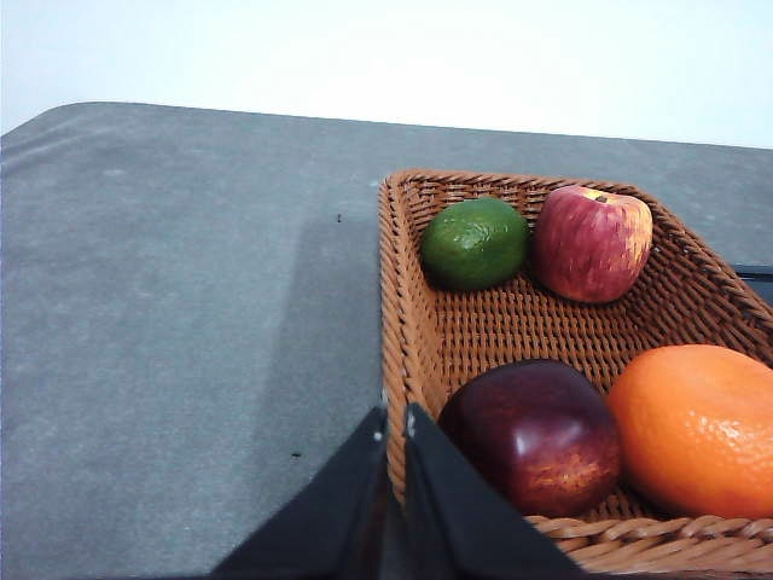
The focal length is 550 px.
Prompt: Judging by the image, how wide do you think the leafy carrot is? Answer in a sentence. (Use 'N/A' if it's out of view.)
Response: N/A

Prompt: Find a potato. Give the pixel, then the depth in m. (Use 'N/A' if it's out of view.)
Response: N/A

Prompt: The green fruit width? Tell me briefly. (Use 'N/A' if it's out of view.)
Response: 0.071 m, roughly.

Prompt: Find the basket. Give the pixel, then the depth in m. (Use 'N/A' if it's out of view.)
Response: column 411, row 303, 0.256 m

